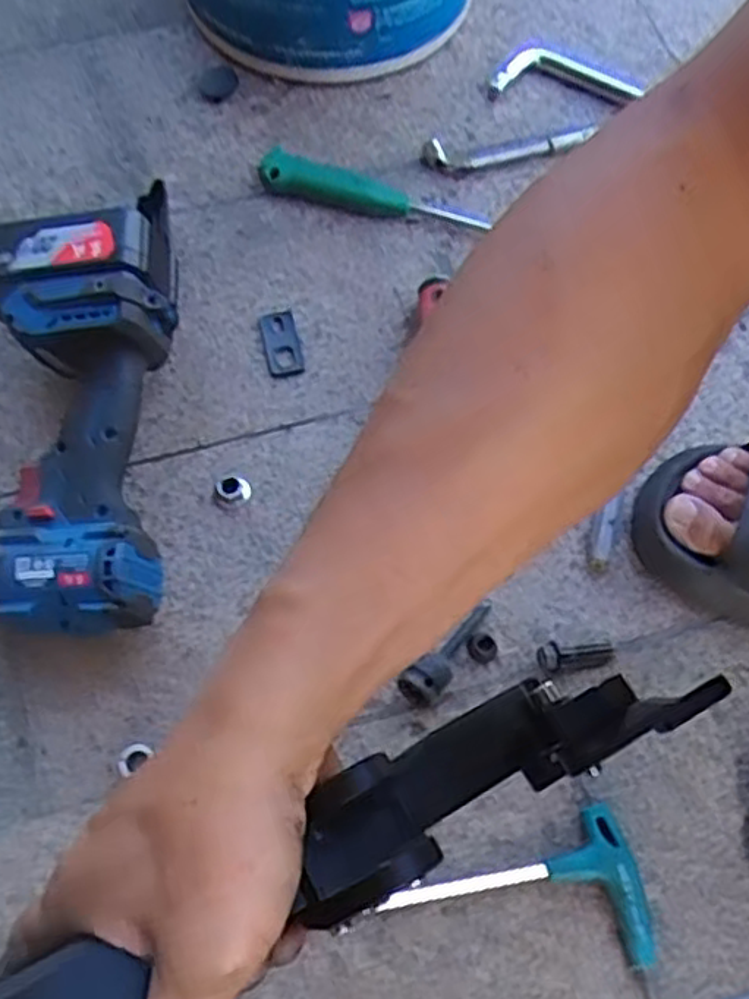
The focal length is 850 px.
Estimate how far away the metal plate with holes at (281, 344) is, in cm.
60.3
